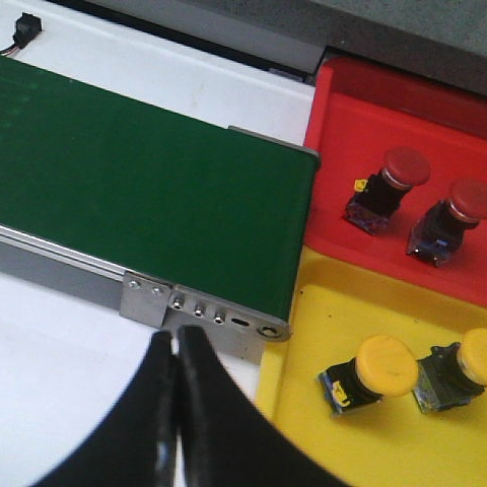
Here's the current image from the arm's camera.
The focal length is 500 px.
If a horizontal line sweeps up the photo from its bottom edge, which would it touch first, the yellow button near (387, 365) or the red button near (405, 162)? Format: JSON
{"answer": "the yellow button"}

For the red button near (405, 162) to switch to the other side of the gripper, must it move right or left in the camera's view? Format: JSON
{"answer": "left"}

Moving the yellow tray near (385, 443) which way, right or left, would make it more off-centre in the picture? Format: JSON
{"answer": "right"}

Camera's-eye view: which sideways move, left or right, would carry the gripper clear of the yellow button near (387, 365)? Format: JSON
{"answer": "left"}

